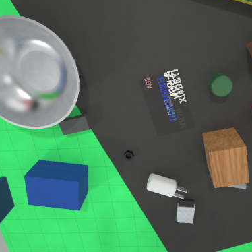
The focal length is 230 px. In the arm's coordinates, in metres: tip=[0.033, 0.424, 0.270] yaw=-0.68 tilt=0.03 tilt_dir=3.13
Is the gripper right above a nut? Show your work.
Nut: at (129, 157)
Going straight down, the gripper lands at: (158, 77)
Error right in the image: about -0.045 m
Error up in the image: about -0.121 m
Image right, in the arm's axes = (cos(yaw), sin(yaw)) = (cos(-0.68), sin(-0.68)) = (0.778, -0.629)
Image up, in the arm's axes = (-sin(yaw), cos(yaw)) = (0.629, 0.778)
Move = error right * image right + error up * image up = -0.045 * (0.778, -0.629) + (-0.121) * (0.629, 0.778) = (-0.111, -0.066) m
Goal = tip + move = (0.033, 0.424) + (-0.111, -0.066) = (-0.078, 0.358) m
Distance to move = sqrt((-0.111)^2 + (-0.066)^2) = 0.129 m
Lined up (within 0.02 m)? 0.129 >= 0.02, so no
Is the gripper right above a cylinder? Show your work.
Cylinder: at (220, 84)
Going straight down, the gripper lands at: (158, 77)
Error right in the image: about 0.077 m
Error up in the image: about -0.005 m
Image right, in the arm's axes = (cos(yaw), sin(yaw)) = (cos(-0.68), sin(-0.68)) = (0.778, -0.629)
Image up, in the arm's axes = (-sin(yaw), cos(yaw)) = (0.629, 0.778)
Move = error right * image right + error up * image up = 0.077 * (0.778, -0.629) + (-0.005) * (0.629, 0.778) = (0.057, -0.052) m
Goal = tip + move = (0.033, 0.424) + (0.057, -0.052) = (0.090, 0.372) m
Distance to move = sqrt(0.057^2 + (-0.052)^2) = 0.077 m
Lined up (within 0.02 m)? 0.077 >= 0.02, so no
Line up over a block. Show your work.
Block: at (226, 158)
Going straight down, the gripper lands at: (158, 77)
Error right in the image: about 0.084 m
Error up in the image: about -0.088 m
Image right, in the arm's axes = (cos(yaw), sin(yaw)) = (cos(-0.68), sin(-0.68)) = (0.778, -0.629)
Image up, in the arm's axes = (-sin(yaw), cos(yaw)) = (0.629, 0.778)
Move = error right * image right + error up * image up = 0.084 * (0.778, -0.629) + (-0.088) * (0.629, 0.778) = (0.010, -0.121) m
Goal = tip + move = (0.033, 0.424) + (0.010, -0.121) = (0.043, 0.303) m
Distance to move = sqrt(0.010^2 + (-0.121)^2) = 0.121 m
Lined up before the move (within 0.02 m)? 0.121 >= 0.02, so no
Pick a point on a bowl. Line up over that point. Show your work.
Bowl: at (26, 73)
Going straight down, the gripper lands at: (158, 77)
Error right in the image: about -0.174 m
Error up in the image: about 0.007 m
Image right, in the arm's axes = (cos(yaw), sin(yaw)) = (cos(-0.68), sin(-0.68)) = (0.778, -0.629)
Image up, in the arm's axes = (-sin(yaw), cos(yaw)) = (0.629, 0.778)
Move = error right * image right + error up * image up = -0.174 * (0.778, -0.629) + 0.007 * (0.629, 0.778) = (-0.131, 0.115) m
Goal = tip + move = (0.033, 0.424) + (-0.131, 0.115) = (-0.098, 0.539) m
Distance to move = sqrt((-0.131)^2 + 0.115^2) = 0.174 m
Lined up before the move (within 0.02 m)? 0.174 >= 0.02, so no
